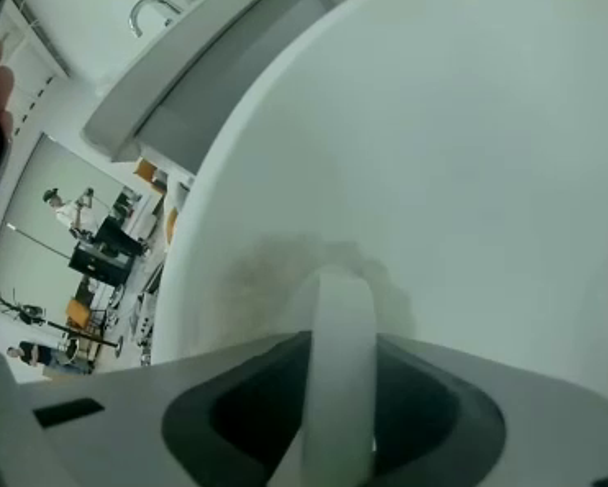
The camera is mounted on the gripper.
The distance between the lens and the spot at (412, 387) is 7.7 cm.
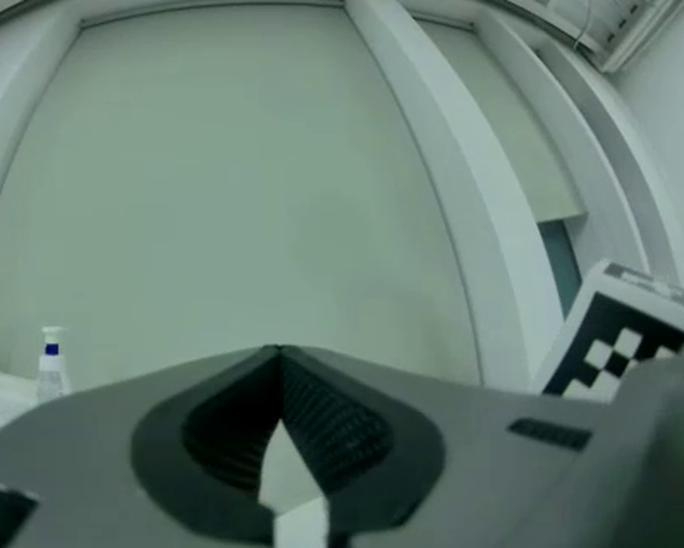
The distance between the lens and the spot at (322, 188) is 74.3 cm.
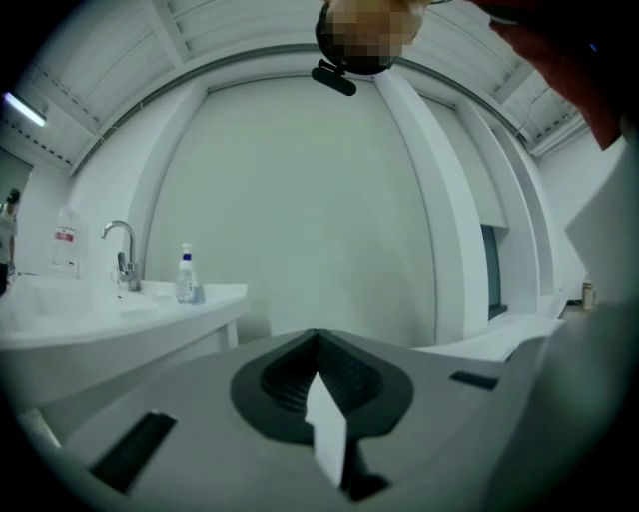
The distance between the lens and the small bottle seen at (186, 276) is 34.7 cm.
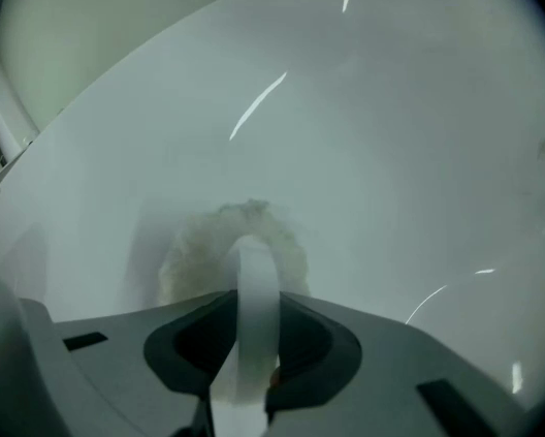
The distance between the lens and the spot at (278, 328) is 9.8 cm.
